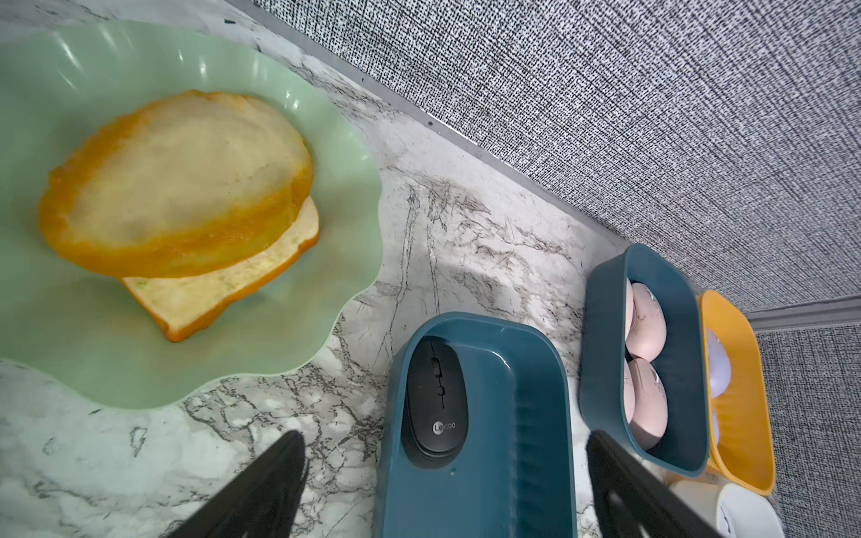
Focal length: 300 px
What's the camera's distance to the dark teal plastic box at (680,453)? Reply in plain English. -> The z-distance from the camera to the dark teal plastic box at (680,453) is 0.349 m.
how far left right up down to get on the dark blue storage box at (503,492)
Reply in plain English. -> The planar move that aligns the end effector with the dark blue storage box at (503,492) is 0.061 m right and 0.211 m down.
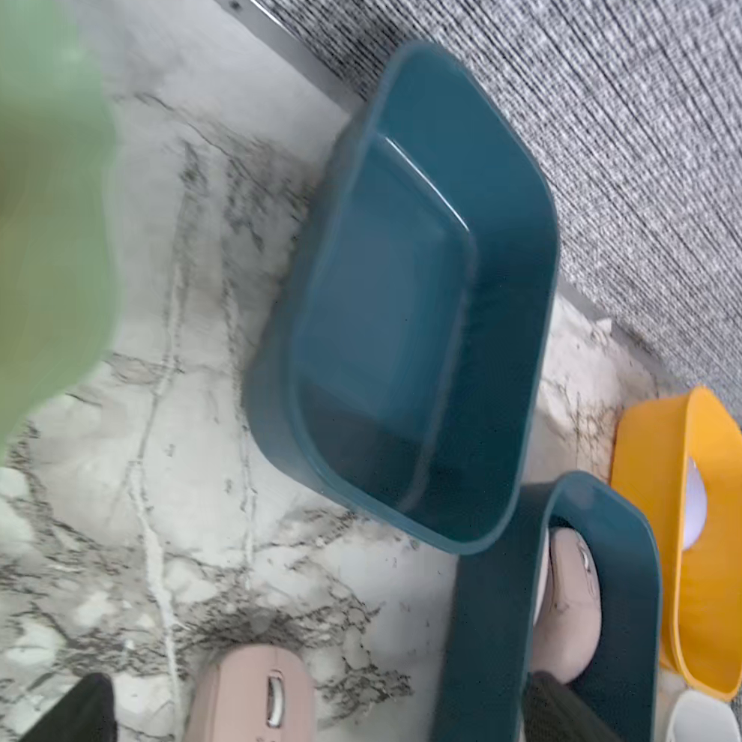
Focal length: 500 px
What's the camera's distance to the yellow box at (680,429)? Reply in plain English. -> The z-distance from the camera to the yellow box at (680,429) is 0.417 m.
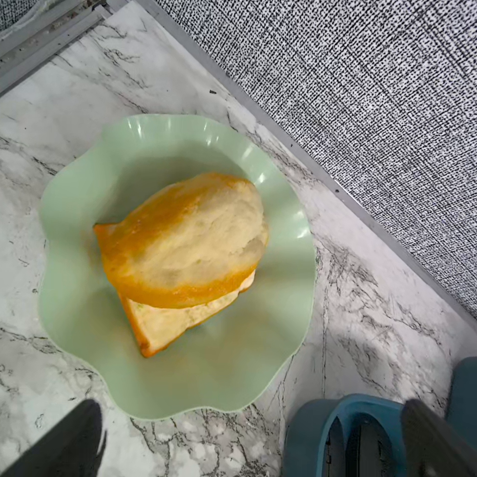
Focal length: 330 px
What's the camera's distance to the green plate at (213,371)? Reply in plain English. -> The z-distance from the camera to the green plate is 0.263 m.
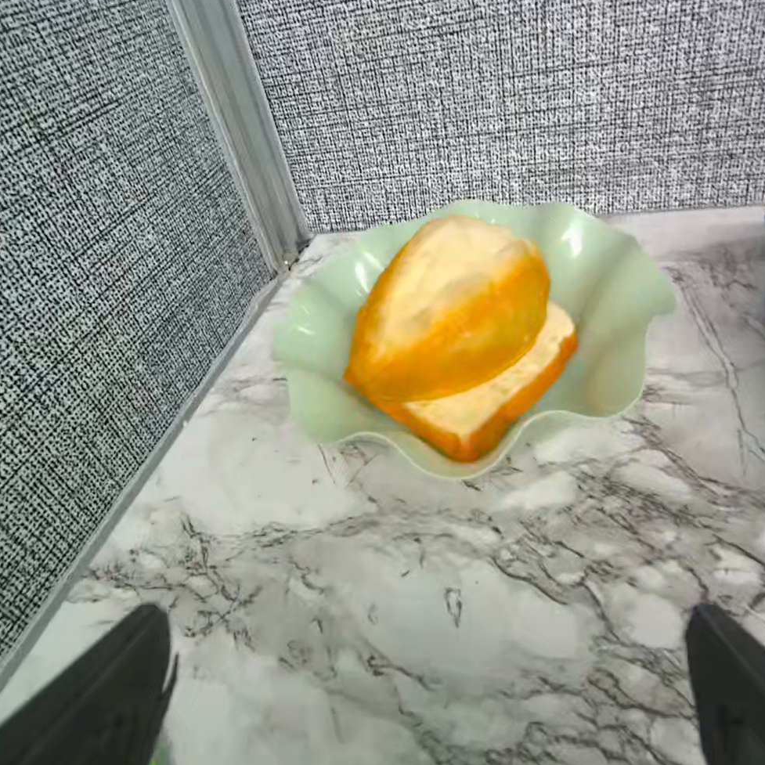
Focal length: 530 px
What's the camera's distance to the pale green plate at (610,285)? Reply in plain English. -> The z-distance from the camera to the pale green plate is 0.313 m.
